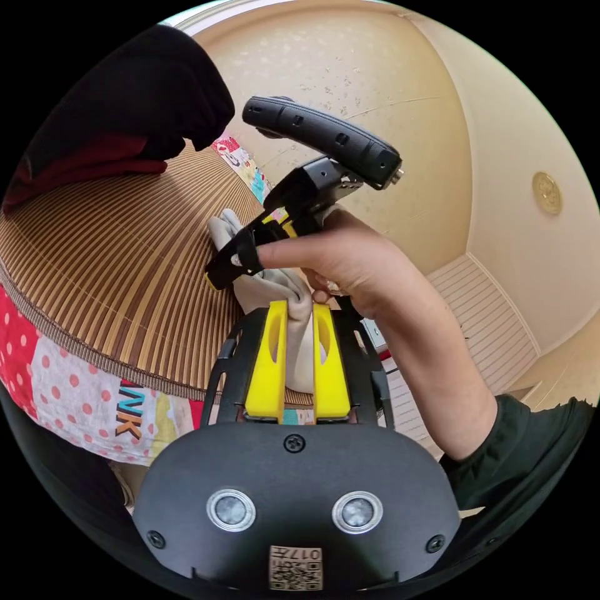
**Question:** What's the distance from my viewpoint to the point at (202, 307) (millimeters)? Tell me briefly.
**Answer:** Roughly 229 mm from the viewpoint.

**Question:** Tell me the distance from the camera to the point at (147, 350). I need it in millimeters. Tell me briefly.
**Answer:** Approximately 132 mm.

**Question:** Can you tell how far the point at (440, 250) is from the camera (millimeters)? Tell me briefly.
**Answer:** That's 2395 mm.

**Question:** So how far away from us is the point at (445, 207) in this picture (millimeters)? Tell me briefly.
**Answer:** Approximately 1782 mm.

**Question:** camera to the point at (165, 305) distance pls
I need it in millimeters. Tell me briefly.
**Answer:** Looks like 174 mm.

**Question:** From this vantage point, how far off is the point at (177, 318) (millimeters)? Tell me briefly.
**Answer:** Maybe 184 mm.

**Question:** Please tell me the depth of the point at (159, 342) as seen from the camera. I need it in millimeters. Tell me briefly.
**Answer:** Around 148 mm.

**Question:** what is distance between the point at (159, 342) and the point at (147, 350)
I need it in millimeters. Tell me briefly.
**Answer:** Close to 17 mm.

